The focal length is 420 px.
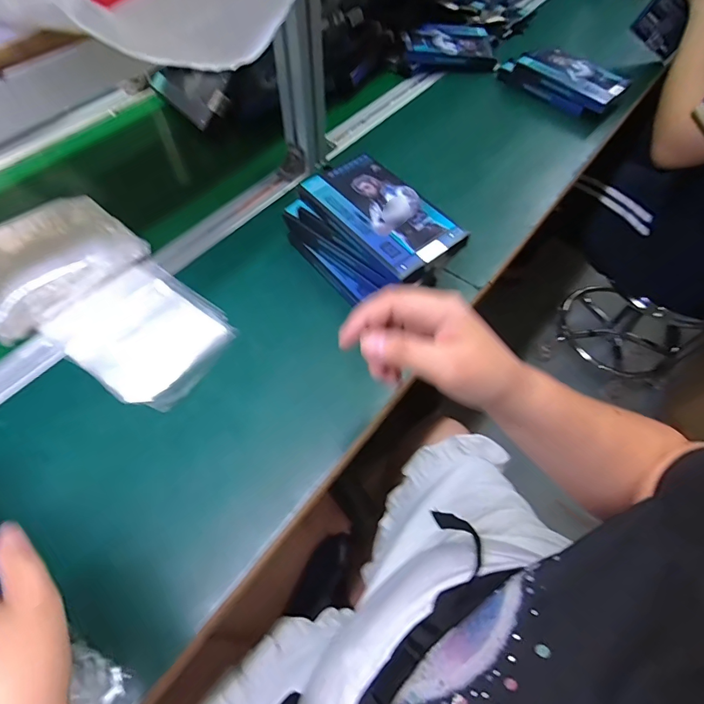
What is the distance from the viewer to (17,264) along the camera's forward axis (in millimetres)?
442

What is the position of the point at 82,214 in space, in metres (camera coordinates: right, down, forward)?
(-0.317, -0.163, 0.492)

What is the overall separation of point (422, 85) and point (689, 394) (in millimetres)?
945

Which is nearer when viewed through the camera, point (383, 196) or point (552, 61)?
point (383, 196)

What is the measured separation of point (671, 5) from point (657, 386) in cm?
89.7

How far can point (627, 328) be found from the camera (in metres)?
1.23

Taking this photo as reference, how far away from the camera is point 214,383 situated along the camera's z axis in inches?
16.55

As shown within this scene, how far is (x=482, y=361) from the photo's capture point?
0.881 ft

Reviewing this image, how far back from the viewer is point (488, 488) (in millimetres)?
565

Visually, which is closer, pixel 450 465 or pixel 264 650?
pixel 264 650

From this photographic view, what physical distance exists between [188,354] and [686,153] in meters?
0.83

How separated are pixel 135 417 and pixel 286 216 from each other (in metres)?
0.27

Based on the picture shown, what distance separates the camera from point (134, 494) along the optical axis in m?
0.37

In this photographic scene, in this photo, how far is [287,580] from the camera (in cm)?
57.3

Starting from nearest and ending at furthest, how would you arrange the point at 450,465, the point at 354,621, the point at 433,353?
the point at 433,353 < the point at 354,621 < the point at 450,465

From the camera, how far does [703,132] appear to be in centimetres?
64.3

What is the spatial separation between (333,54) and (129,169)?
0.43m

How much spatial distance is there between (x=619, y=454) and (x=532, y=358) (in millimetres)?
1081

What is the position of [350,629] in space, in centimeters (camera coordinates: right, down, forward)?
(-0.1, 25.1, 37.9)

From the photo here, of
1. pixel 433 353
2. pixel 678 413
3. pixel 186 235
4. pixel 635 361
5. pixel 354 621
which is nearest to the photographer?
pixel 433 353

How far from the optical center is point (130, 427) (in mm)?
394

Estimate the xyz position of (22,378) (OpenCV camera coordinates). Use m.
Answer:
(-0.332, 0.027, 0.421)

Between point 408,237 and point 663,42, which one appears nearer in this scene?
point 408,237
